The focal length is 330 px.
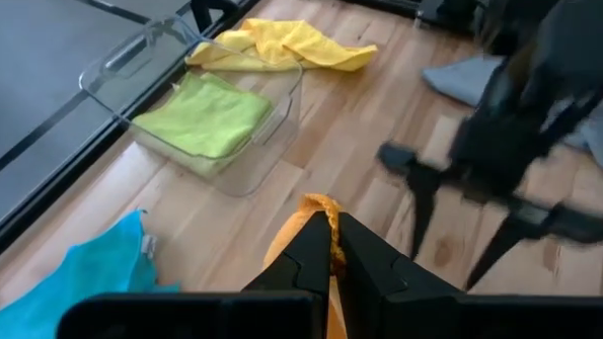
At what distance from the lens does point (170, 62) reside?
55.7cm

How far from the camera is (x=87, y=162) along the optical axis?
0.468m

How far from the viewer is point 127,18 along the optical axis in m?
2.299

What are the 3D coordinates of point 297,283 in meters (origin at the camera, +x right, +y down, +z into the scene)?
(-0.001, 0.021, 0.060)

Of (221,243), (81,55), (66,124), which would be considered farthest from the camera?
(81,55)

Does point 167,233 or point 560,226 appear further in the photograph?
point 167,233

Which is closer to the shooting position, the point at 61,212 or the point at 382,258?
the point at 382,258

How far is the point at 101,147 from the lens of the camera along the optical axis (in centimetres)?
48.0

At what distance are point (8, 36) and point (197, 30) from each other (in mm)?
2460

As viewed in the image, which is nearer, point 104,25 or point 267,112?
point 267,112

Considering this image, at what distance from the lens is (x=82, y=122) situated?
1.820 meters

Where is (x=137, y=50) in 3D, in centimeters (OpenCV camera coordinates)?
(-26.6, -19.4, 53.5)

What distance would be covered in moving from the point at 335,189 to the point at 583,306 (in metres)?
0.392

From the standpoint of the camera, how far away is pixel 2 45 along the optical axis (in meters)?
2.195

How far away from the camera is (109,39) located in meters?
2.188

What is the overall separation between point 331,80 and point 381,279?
0.499 meters

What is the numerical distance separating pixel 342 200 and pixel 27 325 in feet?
1.227

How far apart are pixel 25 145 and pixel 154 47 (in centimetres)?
168.4

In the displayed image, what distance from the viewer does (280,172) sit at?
1.461 ft

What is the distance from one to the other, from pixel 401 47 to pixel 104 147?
1.646 feet

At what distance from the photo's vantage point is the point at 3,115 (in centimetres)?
186.4

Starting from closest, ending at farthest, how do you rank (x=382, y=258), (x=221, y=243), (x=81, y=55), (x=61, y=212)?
(x=382, y=258) → (x=221, y=243) → (x=61, y=212) → (x=81, y=55)

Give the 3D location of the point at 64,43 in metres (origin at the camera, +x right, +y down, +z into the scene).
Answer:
(-1.578, -0.843, 2.199)
